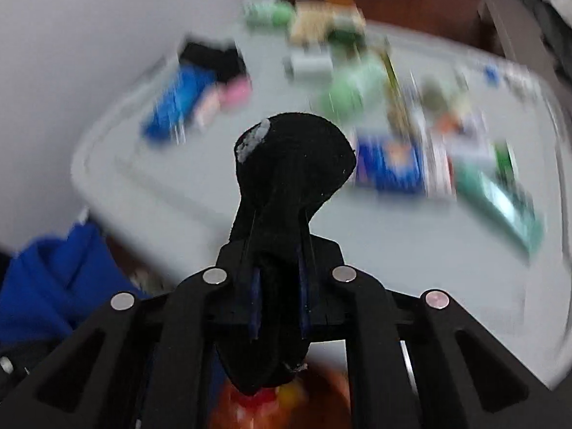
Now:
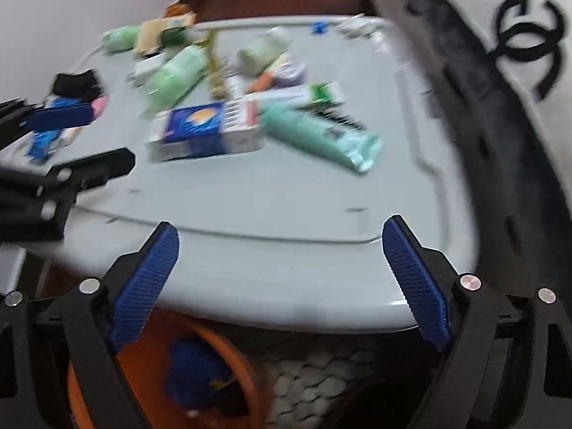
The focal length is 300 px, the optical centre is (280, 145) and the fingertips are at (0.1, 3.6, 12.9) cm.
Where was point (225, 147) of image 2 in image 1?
[416, 197]
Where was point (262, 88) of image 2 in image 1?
[446, 134]
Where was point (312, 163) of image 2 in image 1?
[489, 233]
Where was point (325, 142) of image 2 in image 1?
[508, 218]
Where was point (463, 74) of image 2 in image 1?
out of view
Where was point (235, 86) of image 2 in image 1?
[422, 125]
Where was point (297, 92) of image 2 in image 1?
[482, 152]
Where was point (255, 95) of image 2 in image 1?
[445, 144]
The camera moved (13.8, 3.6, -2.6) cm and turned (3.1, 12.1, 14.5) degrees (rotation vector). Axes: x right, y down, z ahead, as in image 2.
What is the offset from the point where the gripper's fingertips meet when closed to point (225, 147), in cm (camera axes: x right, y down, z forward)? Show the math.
Match in image 1: (416, 197)
Lens distortion: too large to triangulate
Depth ≈ 30.3 cm
Right of the camera = (x - centre x) * depth / focal length = (225 - 280) * 30.3 / 300 = -5.6 cm
Down from the camera = (y - centre y) * depth / focal length = (147 - 145) * 30.3 / 300 = 0.2 cm
From the fingertips = (right, down, depth) - fingertips = (-5.6, 0.2, 30.3) - (0.1, 3.6, 12.9) = (-5.7, -3.4, 17.4) cm
Would closing now pinch that exact spot? no
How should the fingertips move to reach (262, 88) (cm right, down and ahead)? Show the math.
Match in image 1: (446, 134)
Lens distortion: too large to triangulate
Depth ≈ 36.3 cm
Right of the camera = (x - centre x) * depth / focal length = (262 - 280) * 36.3 / 300 = -2.2 cm
Down from the camera = (y - centre y) * depth / focal length = (88 - 145) * 36.3 / 300 = -6.9 cm
From the fingertips = (right, down, depth) - fingertips = (-2.2, -6.9, 36.3) - (0.1, 3.6, 12.9) = (-2.3, -10.5, 23.4) cm
Would closing now pinch that exact spot? no
